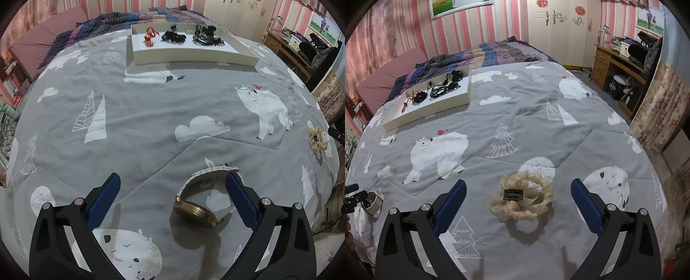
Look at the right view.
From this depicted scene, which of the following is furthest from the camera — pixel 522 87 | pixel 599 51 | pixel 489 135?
pixel 599 51

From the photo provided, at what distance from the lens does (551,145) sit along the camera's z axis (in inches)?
9.08

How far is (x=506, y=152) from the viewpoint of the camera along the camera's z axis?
0.226 meters

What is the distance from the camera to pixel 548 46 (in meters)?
1.967

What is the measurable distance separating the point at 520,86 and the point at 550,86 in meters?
0.087

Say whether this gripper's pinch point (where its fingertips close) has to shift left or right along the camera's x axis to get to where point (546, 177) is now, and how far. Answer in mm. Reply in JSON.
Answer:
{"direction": "right", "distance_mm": 42}

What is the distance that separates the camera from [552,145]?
0.757 ft

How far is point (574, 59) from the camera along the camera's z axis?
2.209m

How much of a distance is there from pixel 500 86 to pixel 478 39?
9.013 feet

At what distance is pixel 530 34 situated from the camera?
5.737 feet

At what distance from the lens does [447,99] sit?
294 mm

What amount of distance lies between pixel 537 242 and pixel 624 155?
22.7 cm

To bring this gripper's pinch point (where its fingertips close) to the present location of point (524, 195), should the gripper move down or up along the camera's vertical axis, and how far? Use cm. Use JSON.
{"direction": "down", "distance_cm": 3.5}

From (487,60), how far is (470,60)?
23.8 cm

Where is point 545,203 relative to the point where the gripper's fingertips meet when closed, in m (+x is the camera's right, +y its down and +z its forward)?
(0.033, 0.039, 0.017)

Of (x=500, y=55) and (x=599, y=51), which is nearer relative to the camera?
(x=500, y=55)

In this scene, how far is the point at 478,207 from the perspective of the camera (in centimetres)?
16.6

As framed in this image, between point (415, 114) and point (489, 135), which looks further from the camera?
point (415, 114)

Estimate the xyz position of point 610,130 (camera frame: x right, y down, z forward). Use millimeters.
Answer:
(210, -26, 248)

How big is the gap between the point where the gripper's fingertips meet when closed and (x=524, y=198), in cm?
5.1

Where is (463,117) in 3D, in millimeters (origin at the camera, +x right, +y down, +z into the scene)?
(-127, -56, 290)

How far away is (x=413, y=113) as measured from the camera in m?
0.281

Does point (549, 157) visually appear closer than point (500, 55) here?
Yes

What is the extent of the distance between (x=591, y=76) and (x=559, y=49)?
80.5 centimetres

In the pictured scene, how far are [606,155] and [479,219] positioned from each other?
240 millimetres

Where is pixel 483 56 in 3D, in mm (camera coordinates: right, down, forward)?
(-430, -1063, 1375)

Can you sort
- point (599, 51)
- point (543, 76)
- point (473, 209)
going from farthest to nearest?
point (599, 51)
point (543, 76)
point (473, 209)
